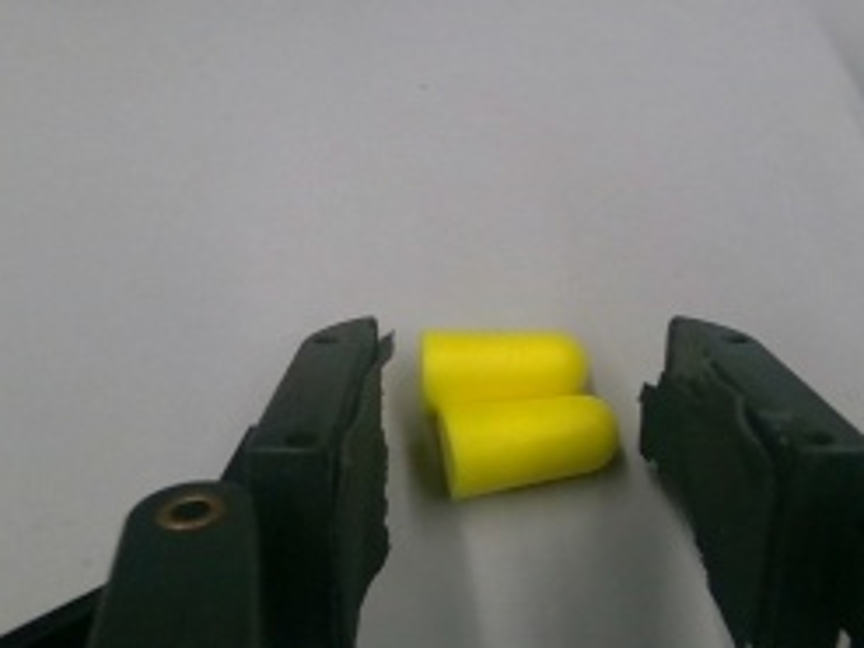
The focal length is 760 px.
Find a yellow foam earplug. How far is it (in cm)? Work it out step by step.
Location: (522, 443)
Endpoints: (446, 453), (615, 422)
Apparent span = sqrt((615 - 446)^2 + (453 - 422)^2) = 172 px
Real span ≈ 2.4 cm
Depth = focal length * real span / apparent span = 760 * 2.4 / 172 = 10.6 cm
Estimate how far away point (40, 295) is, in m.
0.123
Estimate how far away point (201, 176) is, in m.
0.137
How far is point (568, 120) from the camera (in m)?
0.147
